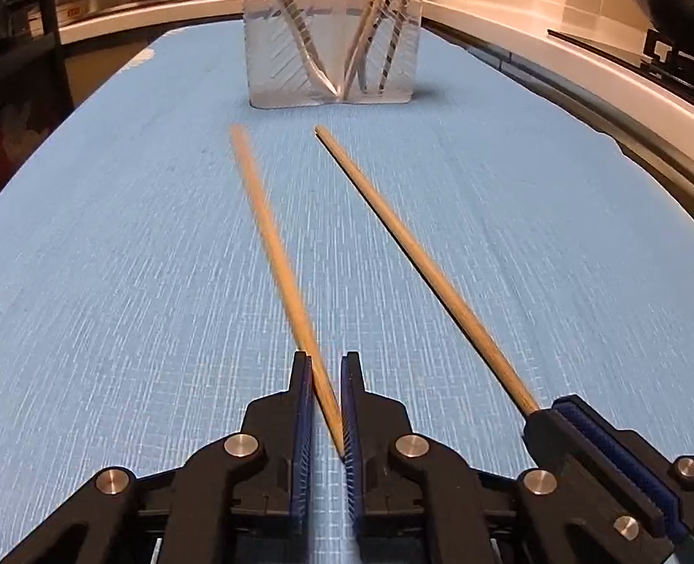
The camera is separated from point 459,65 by 0.455 metres.
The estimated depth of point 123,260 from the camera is 0.169 metres.
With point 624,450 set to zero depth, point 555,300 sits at 0.076 metres.
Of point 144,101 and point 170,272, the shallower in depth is point 170,272.
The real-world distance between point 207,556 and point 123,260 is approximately 0.151 metres.
